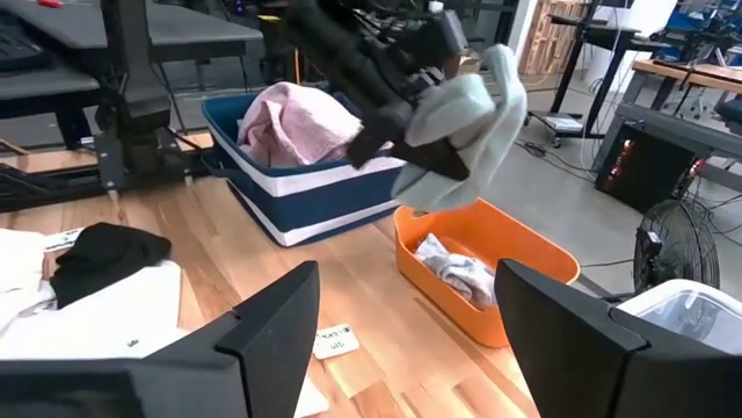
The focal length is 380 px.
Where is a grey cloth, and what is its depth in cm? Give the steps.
Pixel: (458, 273)
Edges: (449, 284), (469, 257)
Span in pixels = √((469 − 449)² + (284 − 257)²) = 34 px
True span ≈ 3.8 cm
Depth = focal length × true span ÷ span in pixels = 380 × 3.8 ÷ 34 = 42.5 cm
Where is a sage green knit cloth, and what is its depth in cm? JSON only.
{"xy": [464, 116], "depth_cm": 27.1}
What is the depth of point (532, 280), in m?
0.088
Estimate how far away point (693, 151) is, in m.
2.256
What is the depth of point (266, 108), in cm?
51.6
